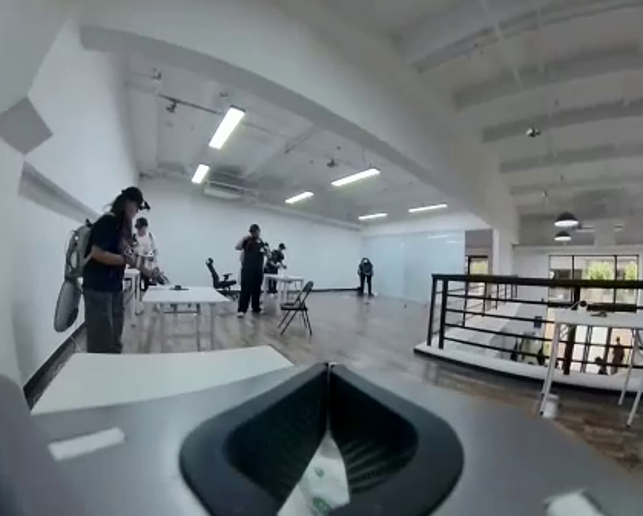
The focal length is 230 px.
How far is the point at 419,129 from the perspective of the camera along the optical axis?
199.1 centimetres

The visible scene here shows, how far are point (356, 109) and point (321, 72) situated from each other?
358 mm

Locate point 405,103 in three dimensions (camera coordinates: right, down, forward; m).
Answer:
(0.778, -1.440, 1.845)

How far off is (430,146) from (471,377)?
2248 mm

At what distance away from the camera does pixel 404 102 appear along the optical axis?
1836 millimetres

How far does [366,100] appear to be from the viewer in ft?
5.043

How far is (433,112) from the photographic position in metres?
2.165

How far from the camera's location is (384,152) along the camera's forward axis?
185.8 cm

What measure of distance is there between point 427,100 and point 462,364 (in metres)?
2.758

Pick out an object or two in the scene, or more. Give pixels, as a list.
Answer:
- pack (321, 482)

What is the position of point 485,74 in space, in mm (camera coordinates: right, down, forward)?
(1882, -2128, 1896)

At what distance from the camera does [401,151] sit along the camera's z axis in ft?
5.941

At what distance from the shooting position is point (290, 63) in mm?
1151

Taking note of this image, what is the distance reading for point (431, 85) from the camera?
215.0cm
